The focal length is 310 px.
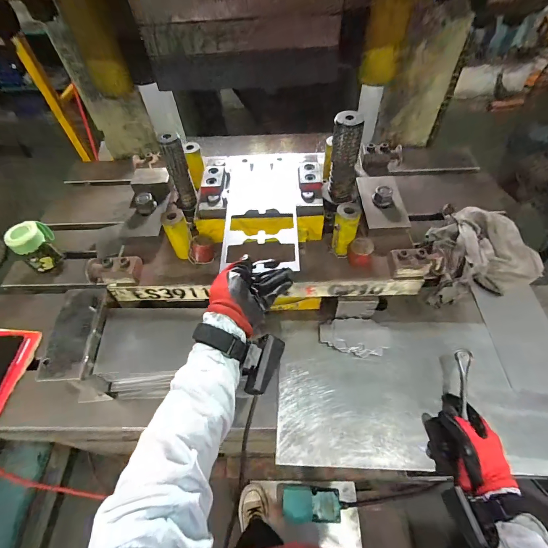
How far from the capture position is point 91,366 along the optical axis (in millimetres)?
514

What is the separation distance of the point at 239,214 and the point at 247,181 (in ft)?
0.29

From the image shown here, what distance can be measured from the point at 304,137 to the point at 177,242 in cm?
110.5

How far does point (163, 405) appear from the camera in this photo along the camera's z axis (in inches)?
13.02

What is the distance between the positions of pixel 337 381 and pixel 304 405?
8.0 cm

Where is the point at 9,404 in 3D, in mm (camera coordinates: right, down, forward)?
(-503, 249, 598)

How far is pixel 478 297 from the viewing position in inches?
27.51

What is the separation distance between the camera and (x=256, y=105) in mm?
2086

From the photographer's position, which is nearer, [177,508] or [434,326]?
[177,508]

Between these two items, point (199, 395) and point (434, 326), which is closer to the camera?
point (199, 395)

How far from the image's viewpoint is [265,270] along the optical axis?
46.8 cm

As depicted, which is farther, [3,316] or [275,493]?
[275,493]

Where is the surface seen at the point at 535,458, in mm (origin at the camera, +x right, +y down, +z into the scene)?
(421, 297, 506)

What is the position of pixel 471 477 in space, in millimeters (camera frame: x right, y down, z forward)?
(274, 282, 437)

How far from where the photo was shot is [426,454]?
0.51 m

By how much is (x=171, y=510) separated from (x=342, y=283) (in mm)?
408

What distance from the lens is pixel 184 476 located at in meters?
0.28

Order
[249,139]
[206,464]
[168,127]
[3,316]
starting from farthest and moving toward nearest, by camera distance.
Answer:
[249,139]
[168,127]
[3,316]
[206,464]

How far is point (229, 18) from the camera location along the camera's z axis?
0.34 metres

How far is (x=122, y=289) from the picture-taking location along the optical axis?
586mm

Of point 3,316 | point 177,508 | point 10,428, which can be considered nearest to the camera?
point 177,508

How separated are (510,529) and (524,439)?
20.5 centimetres

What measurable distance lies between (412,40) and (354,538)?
150.7 centimetres
